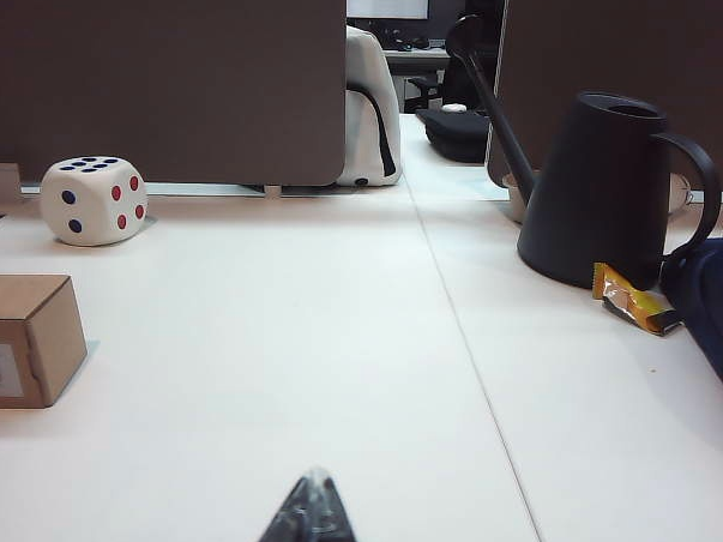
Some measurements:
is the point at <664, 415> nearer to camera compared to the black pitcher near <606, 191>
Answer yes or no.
Yes
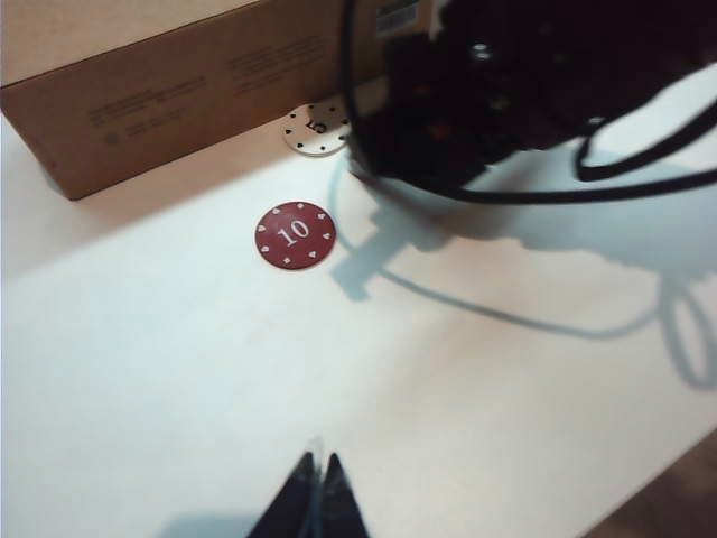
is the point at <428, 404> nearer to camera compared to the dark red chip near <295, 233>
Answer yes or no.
Yes
